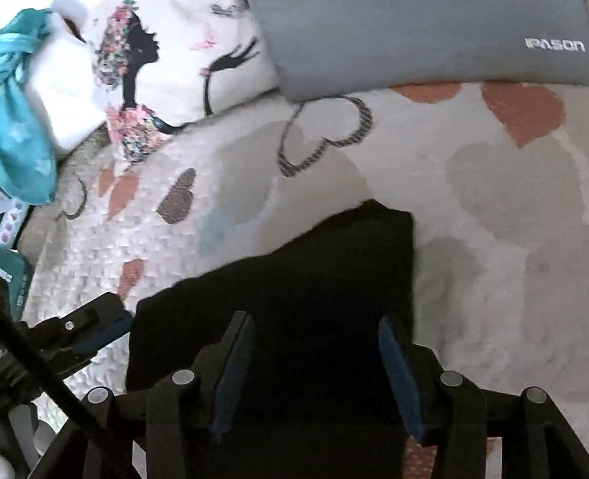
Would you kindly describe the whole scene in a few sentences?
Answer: A black piece of fabric lies on a pale cover printed with hearts. Behind it are a grey item with white lettering and a white cushion-like item with a dark figure and floral print, while some teal fabric is at the left. Black mechanical gripper parts reach in from the bottom and left edges.
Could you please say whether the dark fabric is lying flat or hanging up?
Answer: The dark fabric is lying down on the patterned cover.
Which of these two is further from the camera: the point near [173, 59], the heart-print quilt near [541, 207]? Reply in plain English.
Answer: the point near [173, 59]
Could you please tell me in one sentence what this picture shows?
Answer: It shows a dark piece of cloth lying on a heart-patterned bed cover, with black gripper parts in the foreground.
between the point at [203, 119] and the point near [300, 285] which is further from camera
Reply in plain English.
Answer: Farther: the point at [203, 119]
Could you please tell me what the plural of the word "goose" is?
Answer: The plural of "goose" is "geese".
